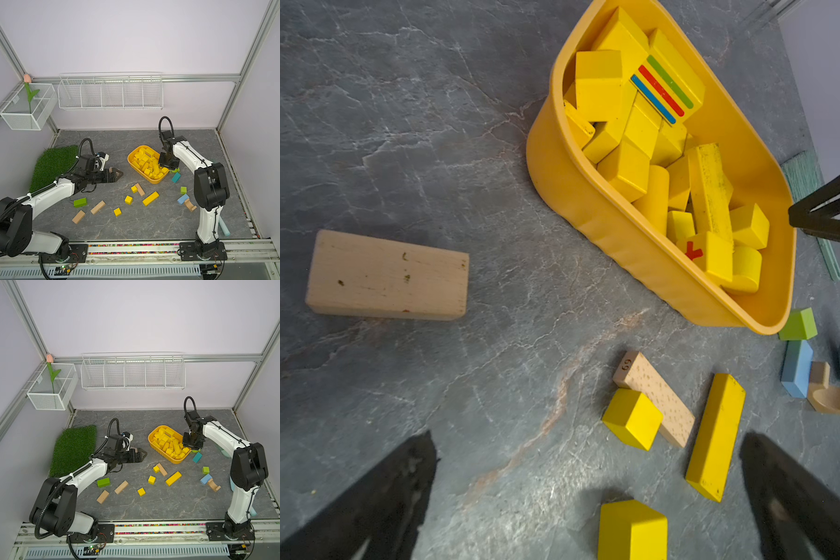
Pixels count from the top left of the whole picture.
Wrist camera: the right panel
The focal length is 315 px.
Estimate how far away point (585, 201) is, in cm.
18.5
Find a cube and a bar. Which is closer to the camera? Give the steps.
Cube: at (634, 423), depth ≈ 20.0 cm
Bar: at (715, 436), depth ≈ 25.5 cm
Compare the depths: 20.0 < 25.5
Answer: cube
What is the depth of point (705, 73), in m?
0.249
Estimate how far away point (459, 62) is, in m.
0.204
